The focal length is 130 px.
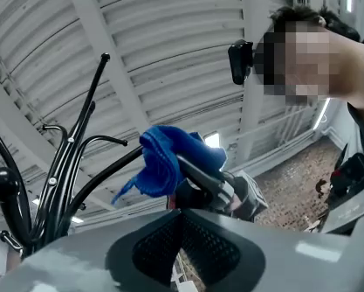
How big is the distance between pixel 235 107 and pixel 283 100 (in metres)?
1.33

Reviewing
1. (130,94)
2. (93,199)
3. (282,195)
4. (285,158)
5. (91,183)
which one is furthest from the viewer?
(285,158)

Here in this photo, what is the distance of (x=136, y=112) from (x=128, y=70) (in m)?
0.50

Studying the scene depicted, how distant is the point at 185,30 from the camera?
1190mm

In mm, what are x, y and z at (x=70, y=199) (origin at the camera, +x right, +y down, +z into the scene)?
(-176, 85, 163)

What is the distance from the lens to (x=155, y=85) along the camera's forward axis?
5.065ft

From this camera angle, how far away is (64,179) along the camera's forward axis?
167 millimetres

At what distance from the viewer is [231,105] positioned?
6.886 ft

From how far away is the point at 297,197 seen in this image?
2.51m

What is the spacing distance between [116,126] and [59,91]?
875 millimetres

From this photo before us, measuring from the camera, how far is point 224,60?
5.083ft

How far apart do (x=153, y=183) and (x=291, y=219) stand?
3.60 metres

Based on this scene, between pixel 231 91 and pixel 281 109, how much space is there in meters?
1.58

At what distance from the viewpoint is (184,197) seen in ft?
0.63

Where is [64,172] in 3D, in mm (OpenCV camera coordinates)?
(-192, 44, 171)

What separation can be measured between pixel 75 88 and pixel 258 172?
3986 millimetres

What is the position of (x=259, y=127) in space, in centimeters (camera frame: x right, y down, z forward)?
(135.4, -30.9, 212.1)

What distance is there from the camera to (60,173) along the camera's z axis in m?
0.16

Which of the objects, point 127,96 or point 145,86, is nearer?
point 127,96

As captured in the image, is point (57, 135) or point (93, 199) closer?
point (57, 135)

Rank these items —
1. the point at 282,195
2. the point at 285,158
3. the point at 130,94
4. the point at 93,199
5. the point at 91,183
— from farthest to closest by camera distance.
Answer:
the point at 285,158, the point at 282,195, the point at 93,199, the point at 130,94, the point at 91,183

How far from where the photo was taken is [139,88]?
1504 mm

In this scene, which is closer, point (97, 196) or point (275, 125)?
point (97, 196)
